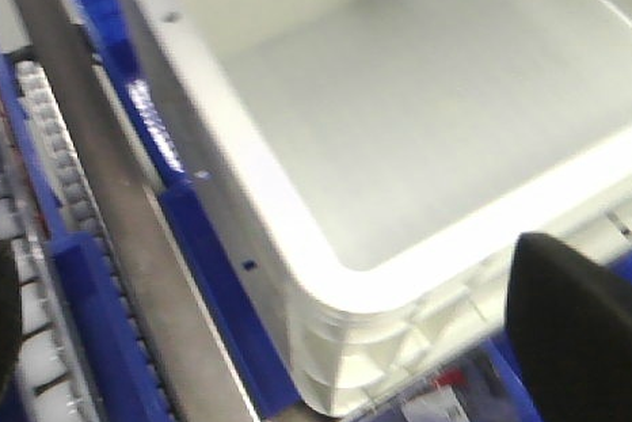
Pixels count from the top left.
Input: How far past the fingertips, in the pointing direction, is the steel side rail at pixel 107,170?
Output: 0.319 metres or so.
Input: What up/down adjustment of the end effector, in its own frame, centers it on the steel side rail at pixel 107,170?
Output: It's 0.135 metres down.
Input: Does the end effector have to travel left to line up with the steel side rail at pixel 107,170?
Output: Yes.
